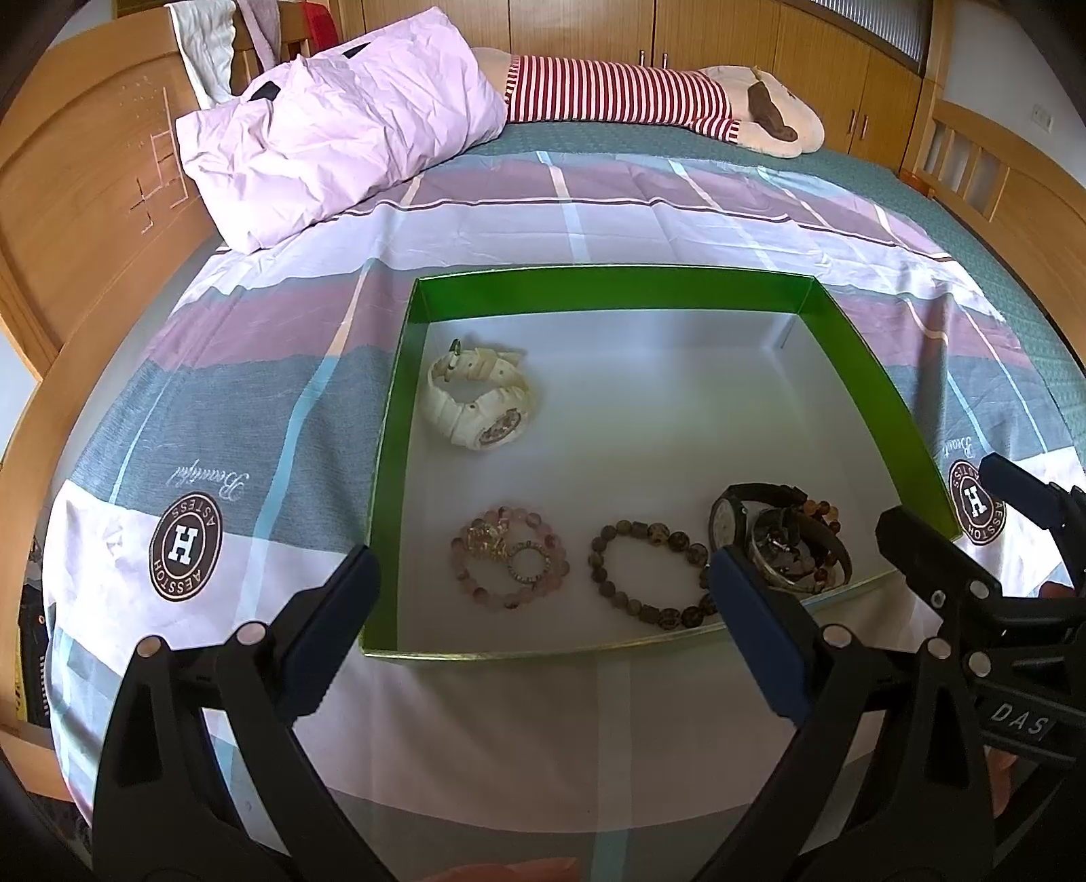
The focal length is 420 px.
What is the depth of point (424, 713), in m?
0.160
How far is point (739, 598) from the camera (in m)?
0.083
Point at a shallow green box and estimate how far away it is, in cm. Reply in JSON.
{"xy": [391, 435], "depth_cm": 17.5}
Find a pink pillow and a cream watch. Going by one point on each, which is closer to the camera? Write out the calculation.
Pink pillow: at (326, 143), depth ≈ 41.0 cm
Cream watch: at (479, 408), depth ≈ 21.3 cm
Depths: 21.3 < 41.0
Answer: cream watch
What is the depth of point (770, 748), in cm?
14.0
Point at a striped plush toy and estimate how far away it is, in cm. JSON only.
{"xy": [645, 96], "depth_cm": 69.1}
